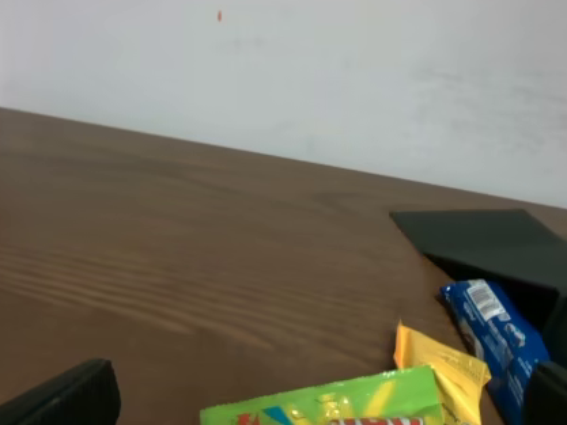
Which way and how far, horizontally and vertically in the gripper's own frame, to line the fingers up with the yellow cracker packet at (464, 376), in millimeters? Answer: Right by 95 millimeters; down by 138 millimeters.
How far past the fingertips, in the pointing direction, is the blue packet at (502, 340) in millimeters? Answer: 172 millimeters.
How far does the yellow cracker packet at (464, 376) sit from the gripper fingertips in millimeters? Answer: 218 millimeters.
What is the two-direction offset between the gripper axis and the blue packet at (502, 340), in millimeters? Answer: Right by 130 millimeters; down by 135 millimeters.
